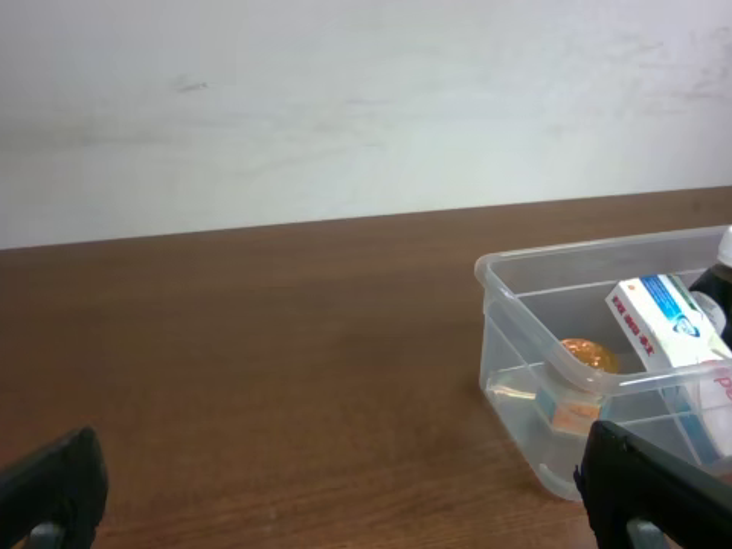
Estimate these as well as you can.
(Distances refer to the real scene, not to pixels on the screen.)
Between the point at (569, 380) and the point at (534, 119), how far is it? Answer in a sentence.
Going straight from the point at (534, 119) to the point at (569, 380) covers 0.480m.
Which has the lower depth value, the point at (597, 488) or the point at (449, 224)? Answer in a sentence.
Of the point at (597, 488) and the point at (449, 224), the lower depth value goes to the point at (597, 488).
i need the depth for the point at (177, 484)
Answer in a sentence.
The range from the camera to the point at (177, 484) is 0.290m.
